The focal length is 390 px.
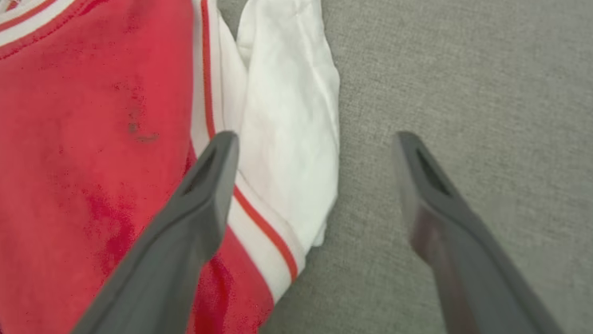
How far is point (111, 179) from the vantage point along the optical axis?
147 mm

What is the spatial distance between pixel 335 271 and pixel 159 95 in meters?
0.103

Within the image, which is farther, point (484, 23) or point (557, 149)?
point (484, 23)

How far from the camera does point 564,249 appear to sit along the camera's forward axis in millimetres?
169

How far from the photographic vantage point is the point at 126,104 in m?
0.159

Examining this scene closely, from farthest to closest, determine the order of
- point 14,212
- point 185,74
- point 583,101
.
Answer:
point 583,101, point 185,74, point 14,212

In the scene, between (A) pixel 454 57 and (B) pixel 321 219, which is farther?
(A) pixel 454 57

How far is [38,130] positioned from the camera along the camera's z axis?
153mm

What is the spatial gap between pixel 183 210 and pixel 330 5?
0.172 meters

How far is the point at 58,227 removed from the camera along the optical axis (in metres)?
0.139

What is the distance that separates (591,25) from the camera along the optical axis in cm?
21.6

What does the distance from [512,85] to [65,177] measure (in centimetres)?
21.1

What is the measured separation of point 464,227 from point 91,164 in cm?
13.3

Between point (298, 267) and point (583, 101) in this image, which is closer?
point (298, 267)

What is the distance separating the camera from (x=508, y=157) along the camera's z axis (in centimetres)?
18.3

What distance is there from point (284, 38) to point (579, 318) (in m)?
0.178

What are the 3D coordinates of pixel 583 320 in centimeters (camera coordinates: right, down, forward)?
(11.8, 6.3, 16.0)

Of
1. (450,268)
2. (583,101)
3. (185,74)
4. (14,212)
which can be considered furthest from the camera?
(583,101)

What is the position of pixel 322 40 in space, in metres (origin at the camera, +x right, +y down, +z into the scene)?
(0.014, -0.067, 0.200)

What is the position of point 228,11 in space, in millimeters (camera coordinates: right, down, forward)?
(-38, -87, 213)

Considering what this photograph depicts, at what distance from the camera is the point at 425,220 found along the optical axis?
3.28 inches

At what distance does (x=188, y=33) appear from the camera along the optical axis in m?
0.176

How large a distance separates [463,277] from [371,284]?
99mm
